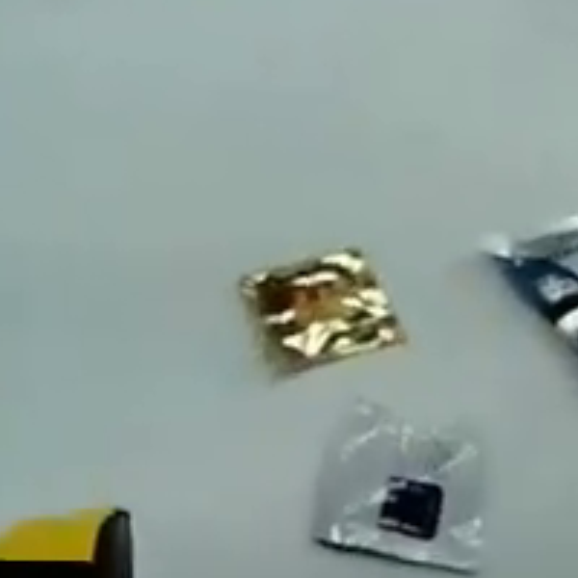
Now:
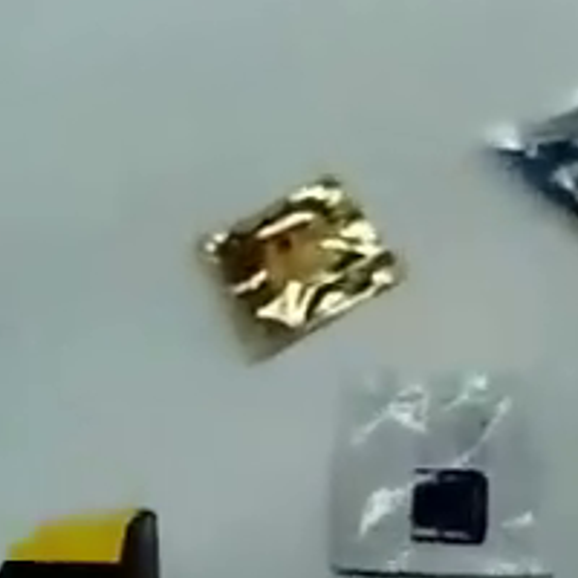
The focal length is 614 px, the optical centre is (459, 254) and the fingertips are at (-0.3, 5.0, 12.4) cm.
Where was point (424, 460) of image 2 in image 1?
[398, 471]
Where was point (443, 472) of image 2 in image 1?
[411, 482]
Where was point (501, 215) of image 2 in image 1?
[487, 304]
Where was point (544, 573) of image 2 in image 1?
[480, 571]
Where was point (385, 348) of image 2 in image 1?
[380, 387]
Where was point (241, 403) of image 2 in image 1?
[258, 405]
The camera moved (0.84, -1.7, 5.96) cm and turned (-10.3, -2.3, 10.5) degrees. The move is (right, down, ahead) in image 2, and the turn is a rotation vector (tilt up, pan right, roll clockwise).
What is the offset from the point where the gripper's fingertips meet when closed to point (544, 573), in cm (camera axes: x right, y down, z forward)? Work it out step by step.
Match in image 1: (480, 571)
Lens distortion: large, but it has little effect on this depth
Without the rotation = (480, 571) rotated by (10.3, 2.3, -10.5) degrees = (546, 433)
Parallax in y = 433 − 573 = -140 px
Pixels from centre = 433 − 254 = 179 px
Depth = (focal length × move down − pixels from centre × move ahead) ÷ parallax = (614 × (-1.7) − 179 × 5.96) ÷ (-140) = (-1043.8 − 1066.84) ÷ (-140) = -2110.64 ÷ (-140) = 15.1 cm
Right of the camera ≈ 2.3 cm
Down from the camera ≈ 8.8 cm
Offset = (right, down, depth) − fingertips = (2.3, 8.8, 15.1) − (-0.3, 5.0, 12.4) = (2.6, 3.8, 2.7) cm
Would closing now pinch that exact spot? no
